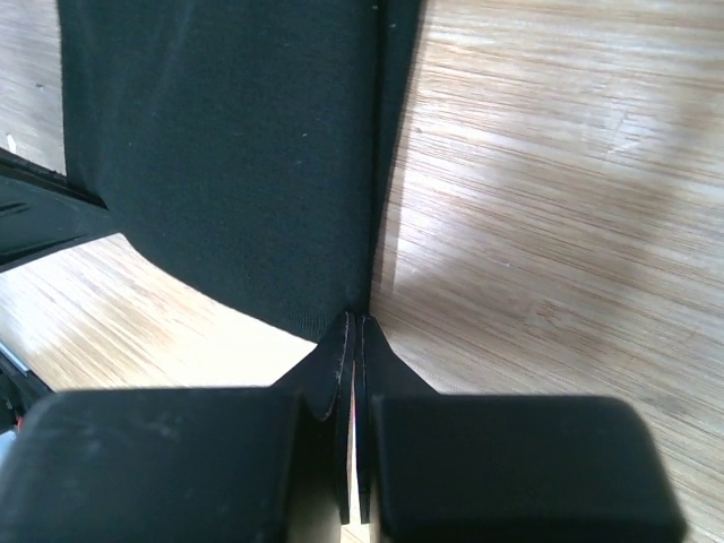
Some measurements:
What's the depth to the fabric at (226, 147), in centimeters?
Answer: about 15.9 cm
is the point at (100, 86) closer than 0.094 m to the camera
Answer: no
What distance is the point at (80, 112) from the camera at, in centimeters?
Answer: about 21.1 cm
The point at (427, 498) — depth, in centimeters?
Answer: about 3.0 cm
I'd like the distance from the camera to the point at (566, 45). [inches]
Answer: about 3.8 in
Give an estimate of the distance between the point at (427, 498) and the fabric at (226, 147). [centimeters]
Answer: about 15.3 cm
